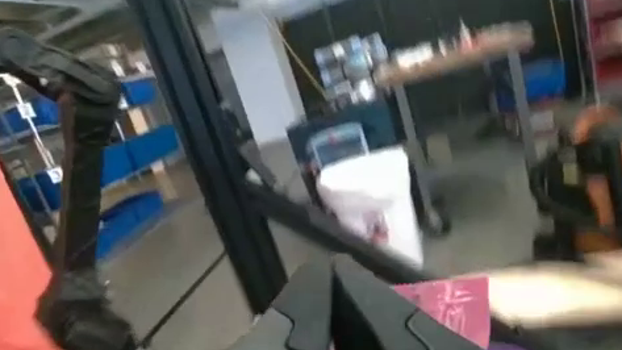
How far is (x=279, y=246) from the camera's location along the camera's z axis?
0.37 m

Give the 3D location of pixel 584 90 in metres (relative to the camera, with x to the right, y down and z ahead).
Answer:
(2.096, -0.649, 3.396)

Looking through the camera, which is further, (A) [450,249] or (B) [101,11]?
(B) [101,11]

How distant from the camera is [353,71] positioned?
230.1 cm

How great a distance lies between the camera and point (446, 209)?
253.2 centimetres

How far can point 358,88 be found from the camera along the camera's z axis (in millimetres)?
2243

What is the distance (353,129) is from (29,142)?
193.8 cm

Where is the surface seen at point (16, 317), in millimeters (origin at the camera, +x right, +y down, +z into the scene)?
(-1289, 622, 1763)

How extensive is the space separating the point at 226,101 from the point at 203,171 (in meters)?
0.06

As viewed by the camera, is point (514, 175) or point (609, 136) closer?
point (609, 136)

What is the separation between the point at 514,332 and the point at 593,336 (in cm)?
7.5

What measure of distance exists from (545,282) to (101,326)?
48.5cm

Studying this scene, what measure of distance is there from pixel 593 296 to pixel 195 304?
259.8cm

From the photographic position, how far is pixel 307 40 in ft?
12.52

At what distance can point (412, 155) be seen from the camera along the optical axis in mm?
2233

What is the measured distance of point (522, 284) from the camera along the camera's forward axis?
1.542ft

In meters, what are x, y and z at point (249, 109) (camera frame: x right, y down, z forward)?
(-0.590, -0.612, 4.050)

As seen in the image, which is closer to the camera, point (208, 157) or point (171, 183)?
point (208, 157)

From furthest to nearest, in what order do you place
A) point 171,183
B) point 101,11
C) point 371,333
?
point 171,183, point 101,11, point 371,333

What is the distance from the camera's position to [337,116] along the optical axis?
7.502 ft

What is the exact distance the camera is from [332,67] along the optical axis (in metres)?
2.33

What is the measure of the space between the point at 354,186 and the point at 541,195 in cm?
73.4

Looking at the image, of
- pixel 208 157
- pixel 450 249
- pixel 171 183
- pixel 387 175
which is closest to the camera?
pixel 208 157
